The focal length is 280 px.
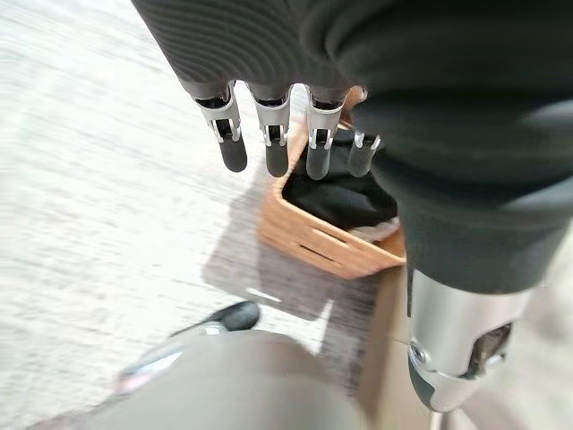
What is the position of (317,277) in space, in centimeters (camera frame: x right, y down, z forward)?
(6.1, 11.0, 66.3)

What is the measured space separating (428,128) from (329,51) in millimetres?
30

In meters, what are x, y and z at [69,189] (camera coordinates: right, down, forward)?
(-0.450, -0.085, 0.564)

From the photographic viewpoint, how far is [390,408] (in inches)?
16.26

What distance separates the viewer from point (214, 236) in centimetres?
62.0

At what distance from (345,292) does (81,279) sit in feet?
1.802

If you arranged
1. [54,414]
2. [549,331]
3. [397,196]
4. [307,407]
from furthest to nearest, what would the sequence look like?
1. [54,414]
2. [549,331]
3. [307,407]
4. [397,196]

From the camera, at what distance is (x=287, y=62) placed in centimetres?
7.7

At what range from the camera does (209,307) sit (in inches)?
22.74

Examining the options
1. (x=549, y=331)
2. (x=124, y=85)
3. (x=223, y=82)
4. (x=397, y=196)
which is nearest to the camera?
(x=397, y=196)

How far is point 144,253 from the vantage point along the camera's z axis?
0.572 meters

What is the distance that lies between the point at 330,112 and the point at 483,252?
10.1 centimetres

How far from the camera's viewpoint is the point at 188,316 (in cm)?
56.2

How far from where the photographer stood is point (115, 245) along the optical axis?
1.838 ft

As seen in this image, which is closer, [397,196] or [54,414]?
[397,196]

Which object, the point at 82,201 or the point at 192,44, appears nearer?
the point at 192,44

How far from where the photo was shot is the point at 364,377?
493mm

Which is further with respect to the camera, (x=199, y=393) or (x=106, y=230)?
(x=106, y=230)

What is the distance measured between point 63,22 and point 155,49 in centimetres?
20.8

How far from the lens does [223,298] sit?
590 mm

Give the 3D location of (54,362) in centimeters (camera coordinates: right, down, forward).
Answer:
(-41.4, 22.9, 48.4)

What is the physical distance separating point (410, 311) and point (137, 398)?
186 mm

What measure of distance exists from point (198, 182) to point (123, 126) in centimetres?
20.4
